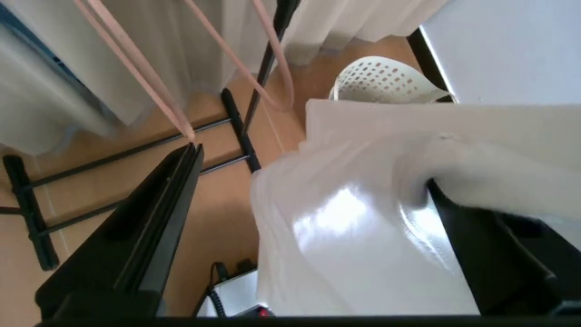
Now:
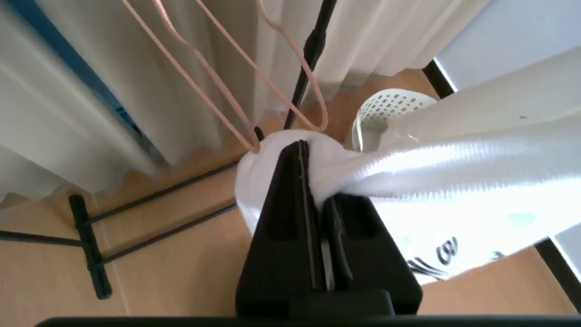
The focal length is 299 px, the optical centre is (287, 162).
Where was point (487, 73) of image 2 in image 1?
[472, 47]
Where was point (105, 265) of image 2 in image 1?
[51, 234]
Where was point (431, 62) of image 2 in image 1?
[416, 30]
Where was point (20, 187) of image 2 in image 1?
out of view
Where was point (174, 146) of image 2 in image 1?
[130, 105]
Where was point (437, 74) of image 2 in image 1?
[421, 44]
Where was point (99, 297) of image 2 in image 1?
[44, 268]
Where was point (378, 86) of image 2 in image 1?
[359, 52]
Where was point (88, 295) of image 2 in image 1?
[31, 267]
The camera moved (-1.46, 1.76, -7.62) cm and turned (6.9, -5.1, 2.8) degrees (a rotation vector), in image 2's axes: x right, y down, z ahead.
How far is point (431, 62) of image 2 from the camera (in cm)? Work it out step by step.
In image 1: (416, 30)
Lens distortion: small
Without the rotation = (416, 30) rotated by (-6.9, 5.1, -2.8) degrees = (436, 60)
Disparity in x = 436 − 431 = 5 px, too small to triangulate
Depth ≈ 152.1 cm
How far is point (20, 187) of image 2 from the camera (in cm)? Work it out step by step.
In image 1: out of view, so can't triangulate
Depth ≈ 95.2 cm
